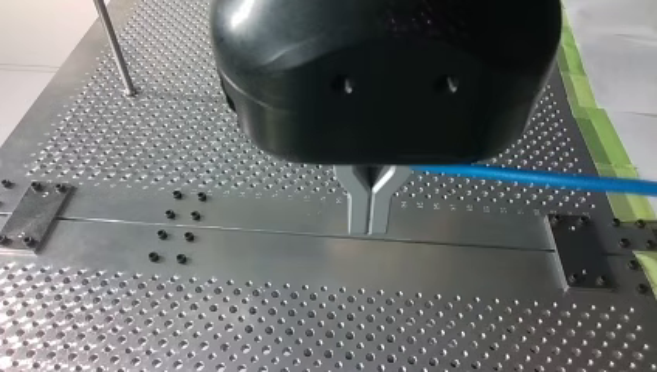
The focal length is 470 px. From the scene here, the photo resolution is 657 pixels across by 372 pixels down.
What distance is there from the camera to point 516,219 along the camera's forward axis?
0.565 meters

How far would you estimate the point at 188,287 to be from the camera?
1.630ft

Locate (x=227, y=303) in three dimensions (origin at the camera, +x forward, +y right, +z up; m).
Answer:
(0.485, -0.110, -0.105)

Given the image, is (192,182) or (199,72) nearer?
(192,182)

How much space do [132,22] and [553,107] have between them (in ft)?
2.340

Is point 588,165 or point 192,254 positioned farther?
point 588,165

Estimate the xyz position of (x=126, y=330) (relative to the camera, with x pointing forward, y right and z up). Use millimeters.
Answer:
(464, -204, -128)

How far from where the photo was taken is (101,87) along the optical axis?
709 mm

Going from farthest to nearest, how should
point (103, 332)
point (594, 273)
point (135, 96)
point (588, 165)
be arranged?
point (135, 96), point (588, 165), point (594, 273), point (103, 332)

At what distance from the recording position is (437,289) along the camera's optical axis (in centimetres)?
50.2

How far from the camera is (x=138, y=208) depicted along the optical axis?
56.3cm

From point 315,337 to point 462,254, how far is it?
19.1cm

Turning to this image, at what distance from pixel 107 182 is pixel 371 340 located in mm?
377

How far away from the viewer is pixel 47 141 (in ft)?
2.073

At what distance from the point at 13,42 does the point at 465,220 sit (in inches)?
74.27

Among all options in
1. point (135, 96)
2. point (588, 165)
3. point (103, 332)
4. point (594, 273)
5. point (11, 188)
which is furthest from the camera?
point (135, 96)

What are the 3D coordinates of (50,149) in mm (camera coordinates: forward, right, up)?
(622, -373, 67)

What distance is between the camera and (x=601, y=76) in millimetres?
761

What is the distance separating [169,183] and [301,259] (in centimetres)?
20.2

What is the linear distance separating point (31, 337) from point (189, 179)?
23.9 centimetres

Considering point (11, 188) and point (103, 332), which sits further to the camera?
point (11, 188)

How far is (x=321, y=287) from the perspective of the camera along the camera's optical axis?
50.1 cm

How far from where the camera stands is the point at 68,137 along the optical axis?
0.639m
